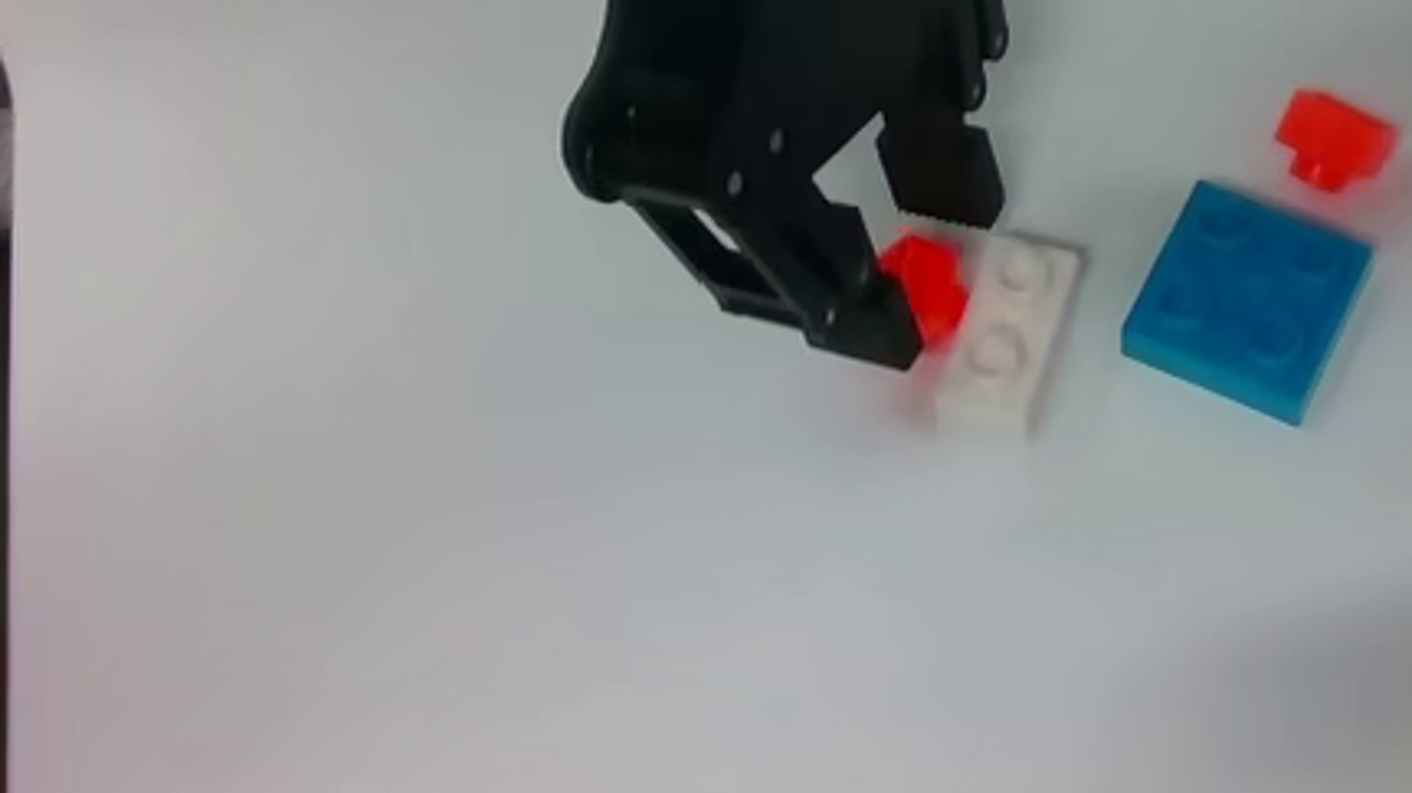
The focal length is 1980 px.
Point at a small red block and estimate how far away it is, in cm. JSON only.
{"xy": [1338, 145], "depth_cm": 32.7}
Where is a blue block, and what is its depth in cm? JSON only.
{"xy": [1243, 309], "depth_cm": 31.6}
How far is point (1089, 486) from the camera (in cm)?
31.5
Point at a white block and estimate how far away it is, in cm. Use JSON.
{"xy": [994, 375], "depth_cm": 32.1}
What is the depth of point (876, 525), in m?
0.32
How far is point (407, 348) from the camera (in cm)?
34.5
